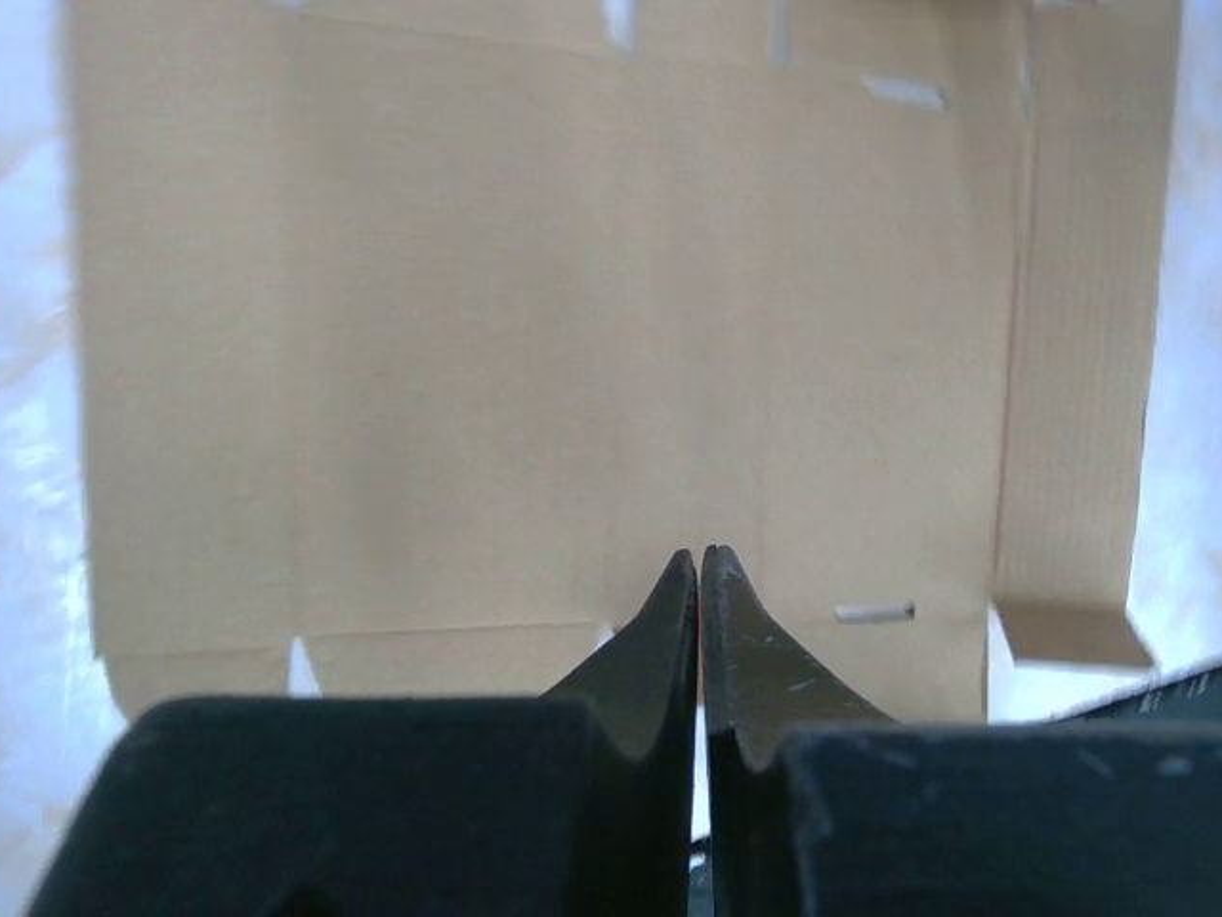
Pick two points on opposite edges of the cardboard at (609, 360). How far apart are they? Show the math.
Real size ≈ 34.8 cm
Edges: (83, 360), (1148, 360)
Size in the image = 1148 − 83 = 1065 px
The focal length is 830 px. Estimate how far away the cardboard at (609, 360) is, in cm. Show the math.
Distance = focal length × real size / size in the image = 830 × 34.8 / 1065 = 27.1 cm
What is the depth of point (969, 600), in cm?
30.4
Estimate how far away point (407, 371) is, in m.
0.237
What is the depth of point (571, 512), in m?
0.256
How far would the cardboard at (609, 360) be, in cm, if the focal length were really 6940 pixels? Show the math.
Distance = focal length × real size / size in the image = 6940 × 34.8 / 1065 = 226.8 cm
